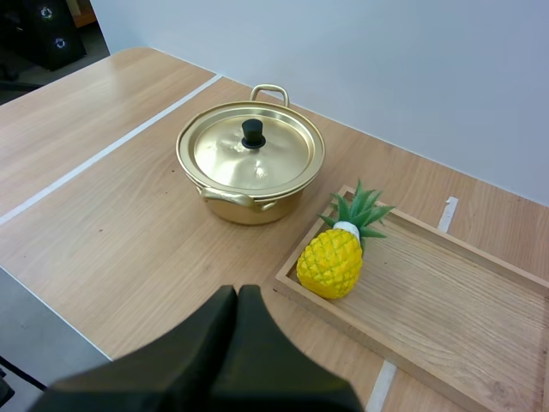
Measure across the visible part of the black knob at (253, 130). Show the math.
True size ≈ 3.3 cm
Opposite edges: (253, 118), (253, 148)
Size in the image = 148 - 118 = 30 px
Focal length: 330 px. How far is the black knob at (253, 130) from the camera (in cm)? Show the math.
Distance = focal length × true size / size in the image = 330 × 3.3 / 30 = 36.3 cm
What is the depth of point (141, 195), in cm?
42.6
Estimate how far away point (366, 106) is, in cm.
49.9
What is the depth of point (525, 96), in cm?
37.9
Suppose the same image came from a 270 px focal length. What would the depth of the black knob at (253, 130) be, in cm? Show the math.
Distance = focal length × true size / size in the image = 270 × 3.3 / 30 = 29.7 cm
